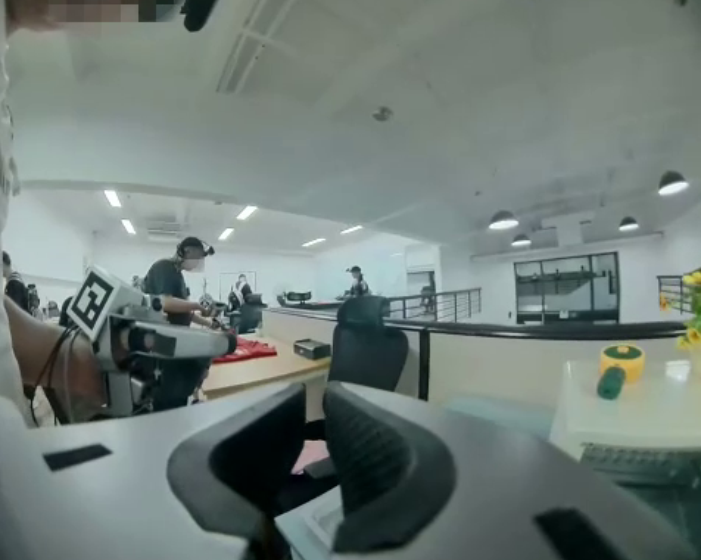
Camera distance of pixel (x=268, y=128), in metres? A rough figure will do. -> I'd estimate 2.16m.
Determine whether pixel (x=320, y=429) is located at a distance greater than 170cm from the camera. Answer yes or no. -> no
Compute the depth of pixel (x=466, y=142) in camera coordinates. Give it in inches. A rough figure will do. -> 116in.
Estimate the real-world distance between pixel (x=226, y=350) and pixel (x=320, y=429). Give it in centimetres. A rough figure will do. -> Best guess: 108cm.
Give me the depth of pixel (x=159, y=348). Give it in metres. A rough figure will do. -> I'd say 0.17m.
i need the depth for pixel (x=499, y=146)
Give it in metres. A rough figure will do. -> 2.94m, roughly.
